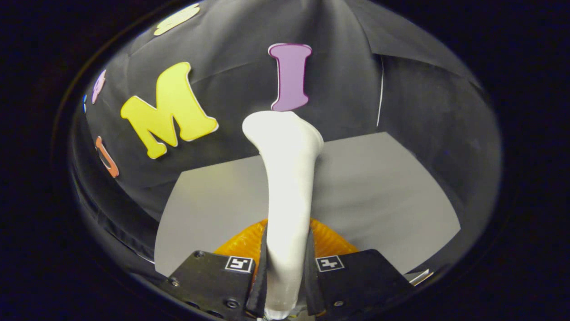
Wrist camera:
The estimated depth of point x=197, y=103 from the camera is 37.7 cm.
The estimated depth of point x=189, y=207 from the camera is 21.0 cm.
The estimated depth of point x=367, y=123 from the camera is 55.9 cm.
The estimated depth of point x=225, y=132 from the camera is 48.6 cm.
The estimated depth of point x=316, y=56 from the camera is 38.8 cm.
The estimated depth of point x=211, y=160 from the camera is 52.8 cm.
